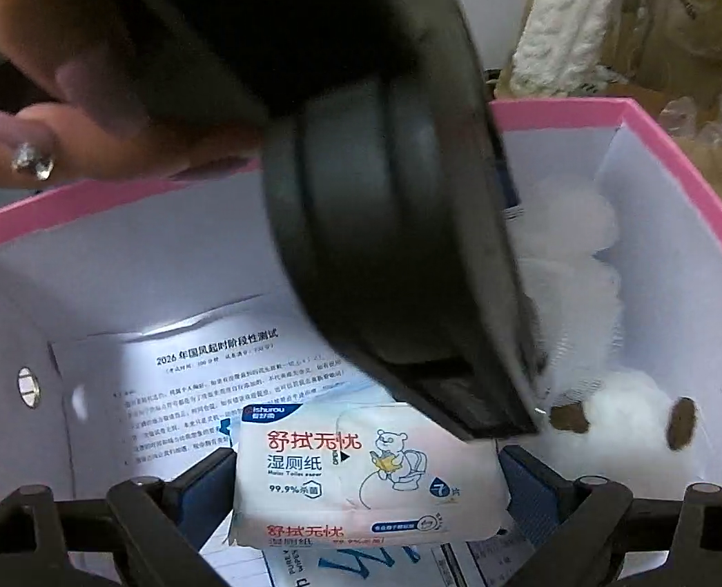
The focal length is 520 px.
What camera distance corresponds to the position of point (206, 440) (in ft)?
0.70

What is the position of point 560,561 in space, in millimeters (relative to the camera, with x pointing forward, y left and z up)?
(66, -31, -40)

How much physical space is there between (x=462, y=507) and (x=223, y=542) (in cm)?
11.1

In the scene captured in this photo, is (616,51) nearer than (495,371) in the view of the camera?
No

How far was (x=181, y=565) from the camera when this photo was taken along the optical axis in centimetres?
6.5

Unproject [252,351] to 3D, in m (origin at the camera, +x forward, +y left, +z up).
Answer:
(0.235, 0.050, -0.026)

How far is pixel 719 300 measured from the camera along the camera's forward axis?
0.17m

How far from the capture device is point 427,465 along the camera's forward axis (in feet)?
0.45

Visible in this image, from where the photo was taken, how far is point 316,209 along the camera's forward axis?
0.06 metres

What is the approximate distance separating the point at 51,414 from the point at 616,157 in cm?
28.0

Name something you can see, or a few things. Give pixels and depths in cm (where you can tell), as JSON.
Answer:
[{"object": "white wet-wipe pack", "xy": [367, 478], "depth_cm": 13.4}, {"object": "puff", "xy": [575, 249]}]

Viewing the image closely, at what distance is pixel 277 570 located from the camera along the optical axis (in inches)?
7.04

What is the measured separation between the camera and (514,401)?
79 mm

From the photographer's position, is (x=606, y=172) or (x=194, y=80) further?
(x=606, y=172)

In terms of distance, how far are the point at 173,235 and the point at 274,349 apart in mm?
77

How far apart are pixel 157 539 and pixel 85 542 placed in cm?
2.3

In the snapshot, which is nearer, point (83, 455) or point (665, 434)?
point (665, 434)

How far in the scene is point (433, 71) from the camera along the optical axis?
0.175ft
